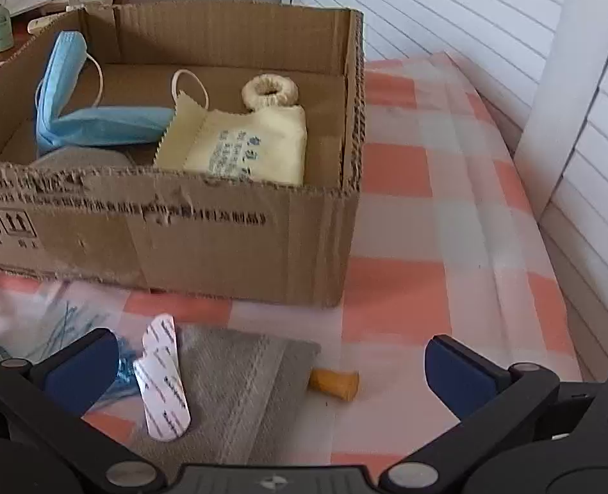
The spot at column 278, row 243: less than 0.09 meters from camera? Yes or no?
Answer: no
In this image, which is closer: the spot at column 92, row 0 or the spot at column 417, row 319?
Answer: the spot at column 417, row 319
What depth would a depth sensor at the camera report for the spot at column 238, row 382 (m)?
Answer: roughly 0.197 meters
